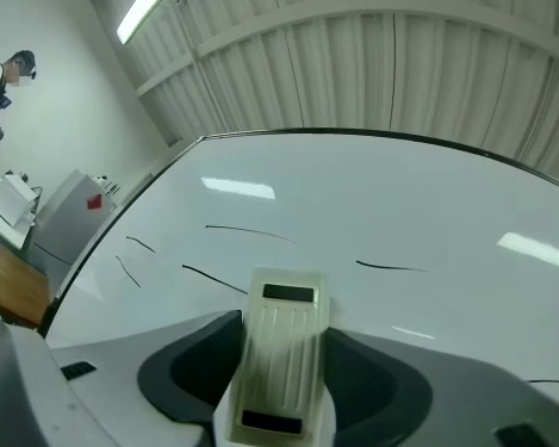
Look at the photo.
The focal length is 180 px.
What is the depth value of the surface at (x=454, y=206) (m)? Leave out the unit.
0.142
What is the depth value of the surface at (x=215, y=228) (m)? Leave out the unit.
0.214
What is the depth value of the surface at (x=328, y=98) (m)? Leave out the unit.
1.187
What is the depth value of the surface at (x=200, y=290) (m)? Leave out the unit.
0.163
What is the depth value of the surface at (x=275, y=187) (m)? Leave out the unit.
0.231
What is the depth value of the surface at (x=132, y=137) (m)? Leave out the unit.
1.862
